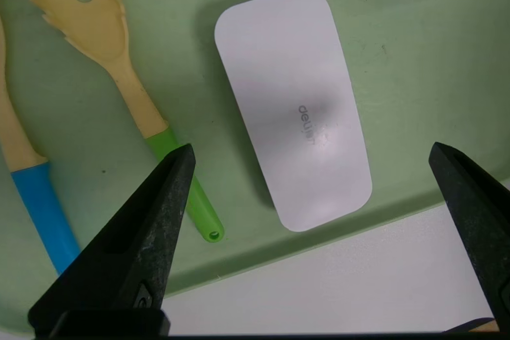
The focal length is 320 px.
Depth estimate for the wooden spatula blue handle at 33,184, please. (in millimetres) 163
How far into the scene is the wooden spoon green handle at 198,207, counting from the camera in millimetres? 189
